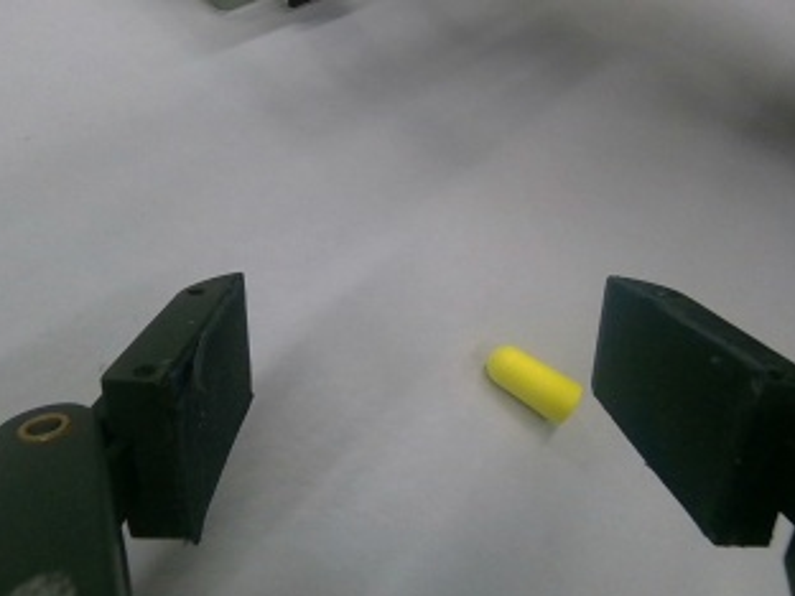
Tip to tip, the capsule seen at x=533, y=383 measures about 3 cm.
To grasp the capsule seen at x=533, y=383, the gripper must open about 1 cm.
